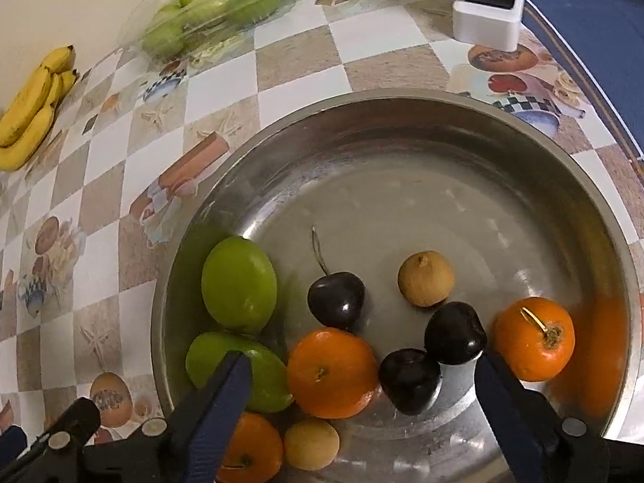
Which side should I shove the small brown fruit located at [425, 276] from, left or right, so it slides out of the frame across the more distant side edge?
right
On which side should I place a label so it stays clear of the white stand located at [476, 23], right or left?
left
